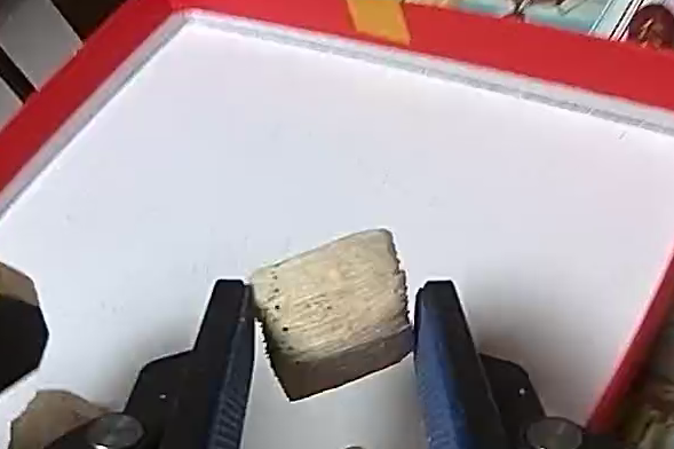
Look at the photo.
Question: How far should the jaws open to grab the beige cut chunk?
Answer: roughly 2.5 centimeters

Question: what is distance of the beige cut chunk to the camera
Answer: roughly 11.4 centimeters

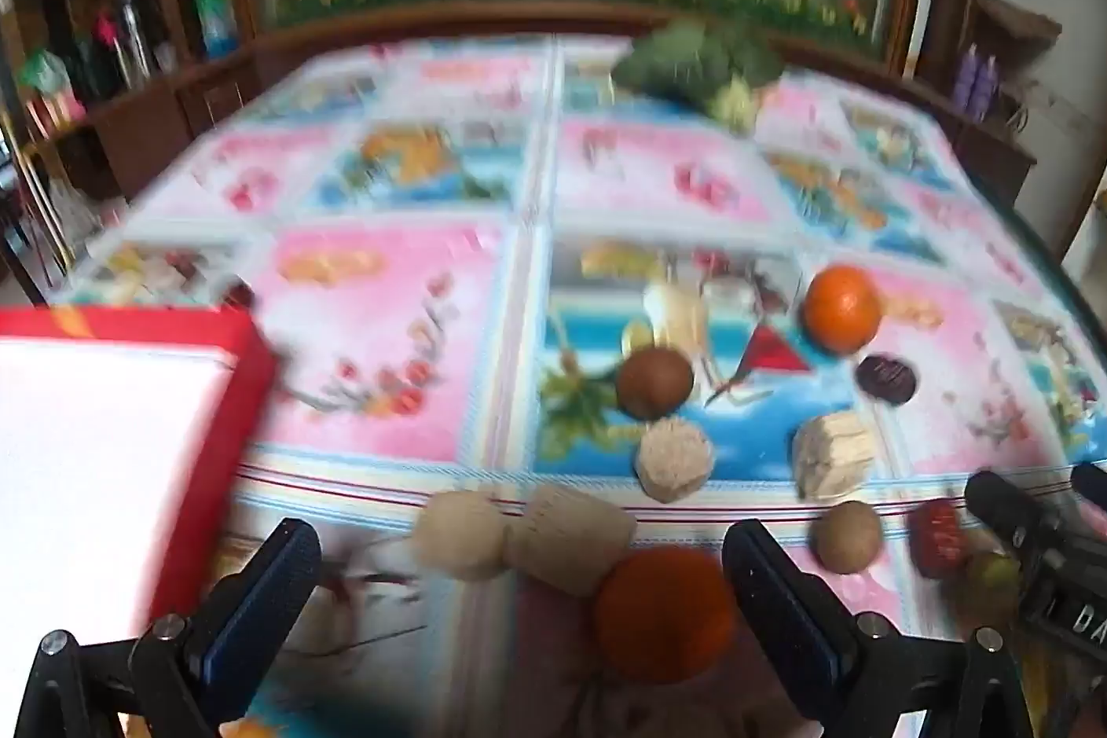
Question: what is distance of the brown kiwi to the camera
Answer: roughly 14.2 centimeters

